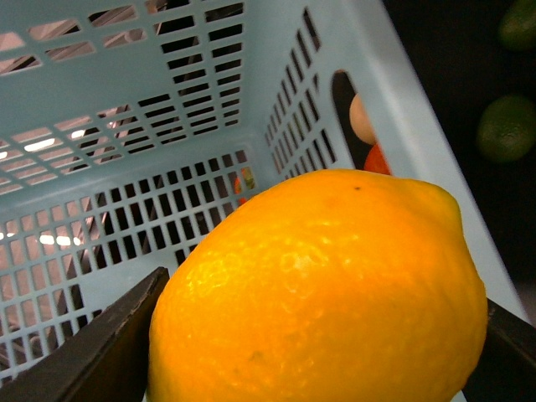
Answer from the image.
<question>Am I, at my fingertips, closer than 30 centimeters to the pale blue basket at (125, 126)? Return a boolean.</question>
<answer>true</answer>
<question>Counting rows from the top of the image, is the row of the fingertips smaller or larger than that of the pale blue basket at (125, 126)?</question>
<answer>larger</answer>
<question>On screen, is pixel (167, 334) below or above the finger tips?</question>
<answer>below</answer>
